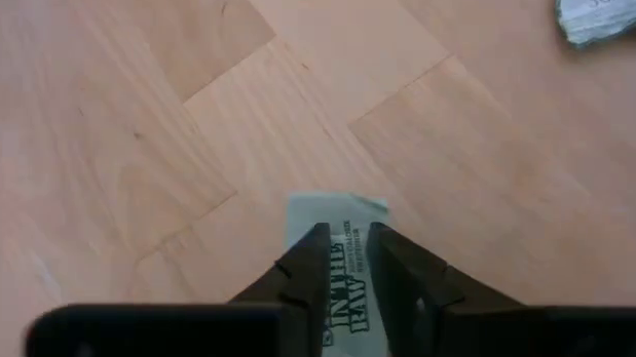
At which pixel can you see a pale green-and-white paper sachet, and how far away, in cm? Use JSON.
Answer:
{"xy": [340, 262], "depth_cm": 9.7}

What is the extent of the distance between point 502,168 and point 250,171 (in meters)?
0.06

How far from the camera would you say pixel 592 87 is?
84 mm

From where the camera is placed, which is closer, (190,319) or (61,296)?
(190,319)

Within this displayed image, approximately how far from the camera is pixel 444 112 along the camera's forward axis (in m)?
0.09

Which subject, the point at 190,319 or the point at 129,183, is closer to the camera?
the point at 190,319

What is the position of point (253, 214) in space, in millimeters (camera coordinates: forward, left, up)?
(92, 18, -10)

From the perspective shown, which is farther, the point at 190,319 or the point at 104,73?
the point at 104,73

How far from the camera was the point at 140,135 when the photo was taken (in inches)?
3.79

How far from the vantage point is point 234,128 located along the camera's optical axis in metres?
0.10

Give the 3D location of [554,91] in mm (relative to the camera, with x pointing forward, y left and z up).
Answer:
(84, -60, 22)

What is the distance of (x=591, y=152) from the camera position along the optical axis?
0.08 meters

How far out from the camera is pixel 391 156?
0.09m

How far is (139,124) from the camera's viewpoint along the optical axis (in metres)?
0.10

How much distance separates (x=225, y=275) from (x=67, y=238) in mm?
49

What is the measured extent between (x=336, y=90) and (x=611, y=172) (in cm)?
7.1

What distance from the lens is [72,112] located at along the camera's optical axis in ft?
0.33

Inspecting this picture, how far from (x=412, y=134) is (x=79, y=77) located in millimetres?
99
